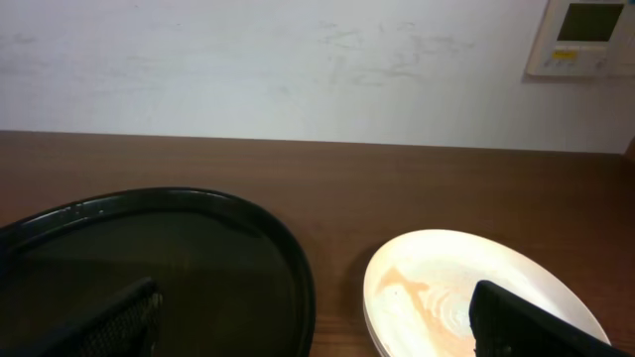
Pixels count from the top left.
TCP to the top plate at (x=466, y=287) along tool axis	0.169 m
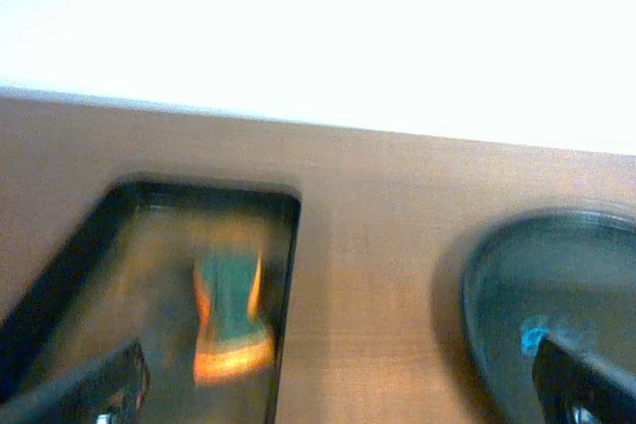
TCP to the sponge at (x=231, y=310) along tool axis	0.159 m
